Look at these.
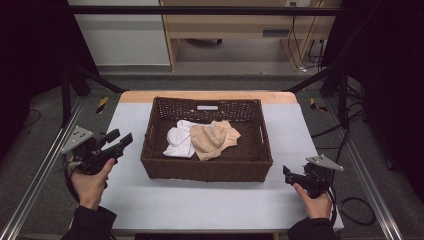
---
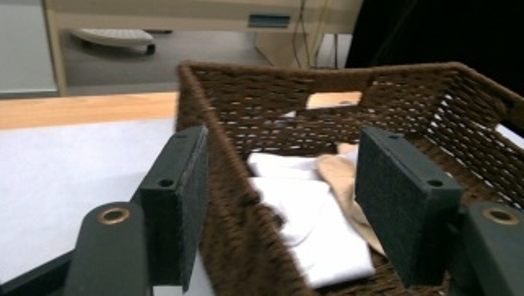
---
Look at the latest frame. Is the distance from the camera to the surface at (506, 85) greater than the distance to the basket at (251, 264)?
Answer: yes
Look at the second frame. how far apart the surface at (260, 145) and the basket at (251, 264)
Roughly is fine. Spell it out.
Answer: twenty-two centimetres
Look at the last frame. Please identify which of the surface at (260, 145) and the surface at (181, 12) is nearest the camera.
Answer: the surface at (260, 145)
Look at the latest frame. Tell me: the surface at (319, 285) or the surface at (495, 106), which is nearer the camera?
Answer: the surface at (319, 285)
